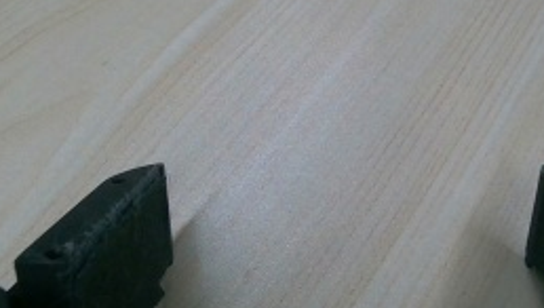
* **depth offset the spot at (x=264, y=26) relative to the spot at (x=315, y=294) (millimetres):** 40
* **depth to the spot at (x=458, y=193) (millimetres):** 108
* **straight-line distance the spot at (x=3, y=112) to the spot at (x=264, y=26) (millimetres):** 75
